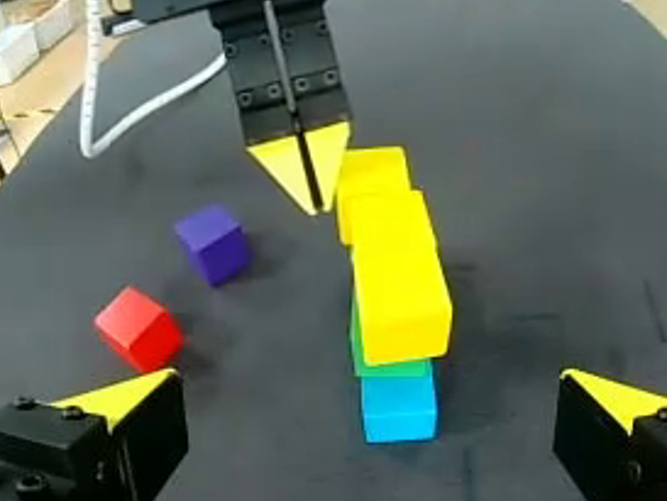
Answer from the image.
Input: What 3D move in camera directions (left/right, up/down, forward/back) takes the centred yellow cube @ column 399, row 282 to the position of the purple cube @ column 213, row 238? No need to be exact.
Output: 10 centimeters left; 1 centimeter up; 10 centimeters forward.
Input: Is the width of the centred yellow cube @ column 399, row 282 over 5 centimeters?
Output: No.
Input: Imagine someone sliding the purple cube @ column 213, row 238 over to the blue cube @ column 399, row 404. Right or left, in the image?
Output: Right.
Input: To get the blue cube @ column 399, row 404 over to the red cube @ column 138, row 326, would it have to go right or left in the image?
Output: Left.
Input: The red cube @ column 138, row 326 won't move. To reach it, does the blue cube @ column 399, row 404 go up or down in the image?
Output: Up.
